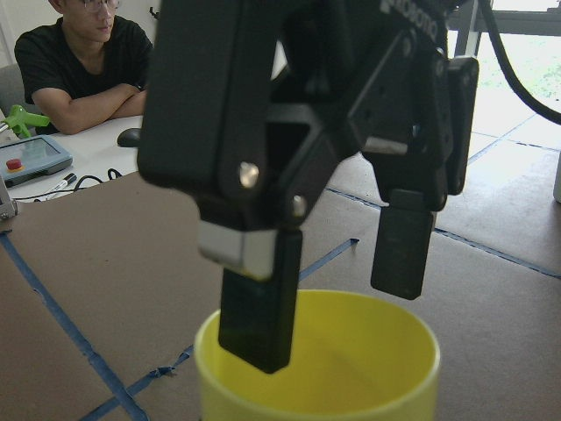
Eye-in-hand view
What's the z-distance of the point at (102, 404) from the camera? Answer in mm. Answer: 316 millimetres
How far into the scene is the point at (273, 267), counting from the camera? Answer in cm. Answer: 10.2 centimetres
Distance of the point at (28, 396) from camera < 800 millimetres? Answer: Yes
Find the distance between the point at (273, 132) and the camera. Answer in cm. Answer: 10.5 centimetres
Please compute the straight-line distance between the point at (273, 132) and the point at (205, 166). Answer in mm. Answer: 30 millimetres
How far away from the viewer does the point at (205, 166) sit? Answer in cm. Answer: 8.0 centimetres
